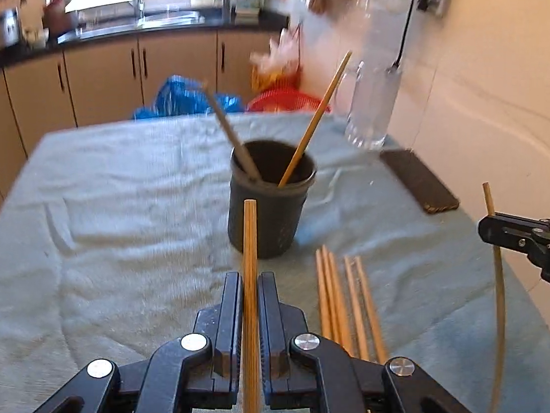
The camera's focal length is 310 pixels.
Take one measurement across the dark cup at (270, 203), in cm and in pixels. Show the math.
Physical size ≈ 12.2 cm
Opposite edges: (268, 257), (274, 141)
Size in pixels = √((274 - 268)² + (257 - 141)²) = 116 px
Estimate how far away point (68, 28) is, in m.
1.284
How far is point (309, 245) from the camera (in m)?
0.342
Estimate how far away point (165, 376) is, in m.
0.062
